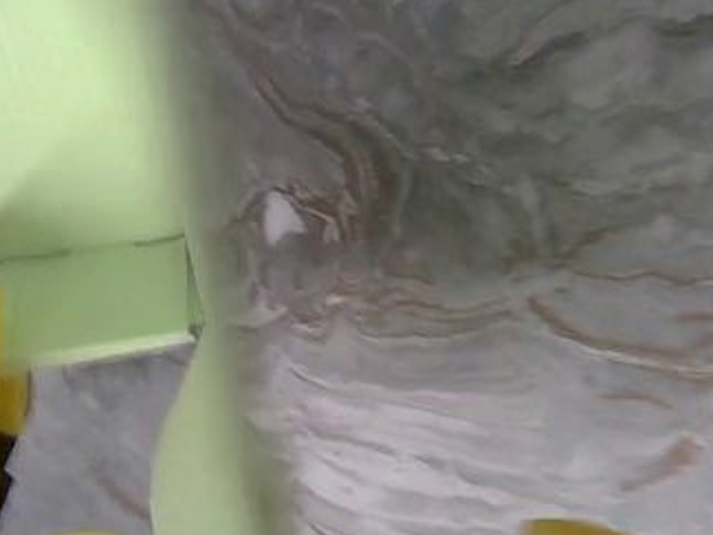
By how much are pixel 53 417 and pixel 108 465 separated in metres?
0.07

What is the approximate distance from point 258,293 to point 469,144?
4.51 inches

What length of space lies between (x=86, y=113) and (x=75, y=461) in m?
0.30

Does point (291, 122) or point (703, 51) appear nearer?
point (703, 51)

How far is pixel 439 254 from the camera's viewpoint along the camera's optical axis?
245 millimetres

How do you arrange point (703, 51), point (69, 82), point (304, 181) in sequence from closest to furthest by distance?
point (703, 51) < point (69, 82) < point (304, 181)

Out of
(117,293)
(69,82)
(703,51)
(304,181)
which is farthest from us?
(304,181)

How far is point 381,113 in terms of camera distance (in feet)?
0.83

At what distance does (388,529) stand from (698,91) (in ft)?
0.55

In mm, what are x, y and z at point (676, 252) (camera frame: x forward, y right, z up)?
(193, 70, 4)

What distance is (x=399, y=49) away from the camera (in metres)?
0.24

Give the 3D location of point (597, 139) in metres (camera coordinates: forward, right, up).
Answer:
(0.203, 0.056, 0.030)

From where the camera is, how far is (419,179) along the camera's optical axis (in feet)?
0.81

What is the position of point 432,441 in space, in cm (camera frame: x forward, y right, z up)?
(25.8, 2.2, -5.1)

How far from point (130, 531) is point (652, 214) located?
1.067ft

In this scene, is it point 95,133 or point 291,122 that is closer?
point 95,133

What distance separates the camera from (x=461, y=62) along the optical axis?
229mm

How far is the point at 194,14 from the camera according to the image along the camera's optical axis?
0.32 meters

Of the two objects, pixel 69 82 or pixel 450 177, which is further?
pixel 450 177

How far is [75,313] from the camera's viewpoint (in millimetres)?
235

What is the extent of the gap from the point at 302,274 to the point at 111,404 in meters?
0.18

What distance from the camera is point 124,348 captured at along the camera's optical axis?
22.7 centimetres

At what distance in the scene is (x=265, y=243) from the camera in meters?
0.31
